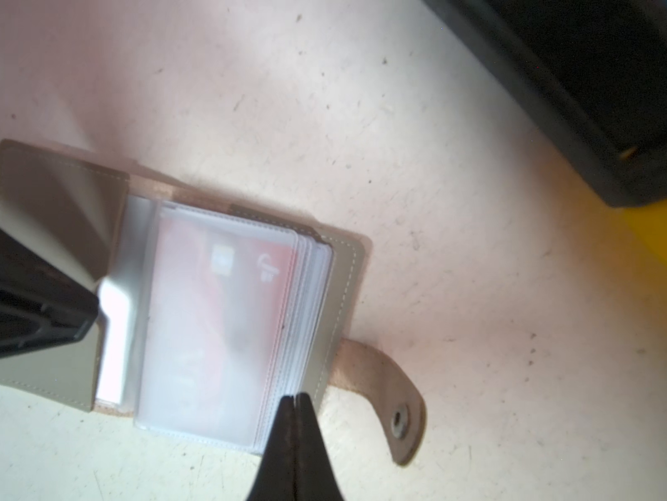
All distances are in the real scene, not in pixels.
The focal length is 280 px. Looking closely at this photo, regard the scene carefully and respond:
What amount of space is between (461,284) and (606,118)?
64 millimetres

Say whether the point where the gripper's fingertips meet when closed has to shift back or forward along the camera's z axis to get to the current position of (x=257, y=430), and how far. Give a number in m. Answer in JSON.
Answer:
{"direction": "forward", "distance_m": 0.027}

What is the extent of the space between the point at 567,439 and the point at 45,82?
263mm

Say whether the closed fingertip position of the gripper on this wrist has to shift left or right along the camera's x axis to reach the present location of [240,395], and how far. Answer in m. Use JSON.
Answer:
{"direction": "left", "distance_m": 0.027}

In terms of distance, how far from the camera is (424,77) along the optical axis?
109 mm

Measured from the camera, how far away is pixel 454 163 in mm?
115

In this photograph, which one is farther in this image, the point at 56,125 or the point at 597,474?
the point at 597,474

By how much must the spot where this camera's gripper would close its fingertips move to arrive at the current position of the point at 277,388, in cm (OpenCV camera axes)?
(-1.1, 0.5, 2.5)

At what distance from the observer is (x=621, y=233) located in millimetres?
124

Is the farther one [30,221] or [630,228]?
[630,228]

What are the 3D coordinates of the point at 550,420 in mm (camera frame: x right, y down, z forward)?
(93, 69, 136)

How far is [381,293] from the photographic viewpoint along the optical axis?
12.2cm

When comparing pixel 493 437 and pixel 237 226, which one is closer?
pixel 237 226

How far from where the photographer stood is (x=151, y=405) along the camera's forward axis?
11.1 cm

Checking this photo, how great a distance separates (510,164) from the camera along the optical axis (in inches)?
4.59

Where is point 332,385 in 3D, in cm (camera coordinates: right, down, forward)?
(-0.2, 5.6, 12.5)

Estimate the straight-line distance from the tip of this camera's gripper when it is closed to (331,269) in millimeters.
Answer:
49

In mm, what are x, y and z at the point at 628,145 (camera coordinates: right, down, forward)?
(76, -26, 84)

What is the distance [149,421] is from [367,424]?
0.097m

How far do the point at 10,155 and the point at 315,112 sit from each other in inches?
5.02

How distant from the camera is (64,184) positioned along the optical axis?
10.2 cm

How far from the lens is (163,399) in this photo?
11.2cm

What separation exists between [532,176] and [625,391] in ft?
0.315

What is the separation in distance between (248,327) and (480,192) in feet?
0.344

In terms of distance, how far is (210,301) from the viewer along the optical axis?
10.7cm
